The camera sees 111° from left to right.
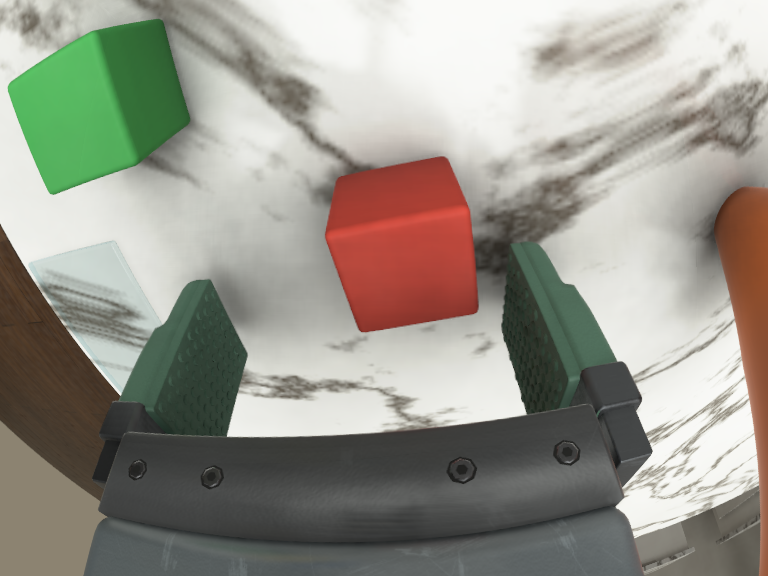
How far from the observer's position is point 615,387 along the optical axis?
0.070 metres

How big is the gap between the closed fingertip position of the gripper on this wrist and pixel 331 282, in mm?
17

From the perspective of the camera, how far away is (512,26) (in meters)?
0.086

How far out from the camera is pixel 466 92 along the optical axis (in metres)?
0.099

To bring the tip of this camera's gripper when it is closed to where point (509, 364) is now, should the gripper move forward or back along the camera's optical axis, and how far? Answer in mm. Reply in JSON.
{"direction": "forward", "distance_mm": 42}

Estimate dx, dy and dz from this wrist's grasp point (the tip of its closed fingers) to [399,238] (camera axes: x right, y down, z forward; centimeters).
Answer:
(1.1, -1.7, -4.1)

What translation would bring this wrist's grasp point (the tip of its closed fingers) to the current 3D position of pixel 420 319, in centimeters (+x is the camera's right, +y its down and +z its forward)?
(1.7, 0.3, -2.5)

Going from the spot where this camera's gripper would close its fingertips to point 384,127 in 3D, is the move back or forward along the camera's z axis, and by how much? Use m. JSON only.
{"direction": "back", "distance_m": 0.025}

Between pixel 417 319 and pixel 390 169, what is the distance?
0.043 m

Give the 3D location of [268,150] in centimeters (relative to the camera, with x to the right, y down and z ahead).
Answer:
(-3.4, -4.0, 10.9)

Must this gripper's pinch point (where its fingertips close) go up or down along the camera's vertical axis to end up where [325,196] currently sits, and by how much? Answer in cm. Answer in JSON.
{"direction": "up", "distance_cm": 3.4}

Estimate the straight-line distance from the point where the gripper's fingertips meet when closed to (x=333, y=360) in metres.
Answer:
0.048

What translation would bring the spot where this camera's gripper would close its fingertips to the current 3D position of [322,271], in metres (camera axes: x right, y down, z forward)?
(-0.014, -0.012, 0.007)

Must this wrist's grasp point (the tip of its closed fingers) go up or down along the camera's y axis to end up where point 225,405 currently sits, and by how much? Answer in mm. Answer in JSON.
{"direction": "down", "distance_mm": 33}

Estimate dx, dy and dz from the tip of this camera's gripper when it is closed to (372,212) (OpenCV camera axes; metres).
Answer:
(0.004, -0.023, -0.039)

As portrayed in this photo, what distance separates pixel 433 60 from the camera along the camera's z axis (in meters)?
0.094

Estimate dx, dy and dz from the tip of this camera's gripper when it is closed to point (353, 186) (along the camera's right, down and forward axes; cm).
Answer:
(-0.1, -3.3, -2.5)

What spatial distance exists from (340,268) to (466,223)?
0.032 metres

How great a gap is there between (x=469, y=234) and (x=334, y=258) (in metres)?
0.032

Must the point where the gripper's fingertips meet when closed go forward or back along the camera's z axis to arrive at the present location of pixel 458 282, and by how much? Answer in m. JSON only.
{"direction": "back", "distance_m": 0.033}
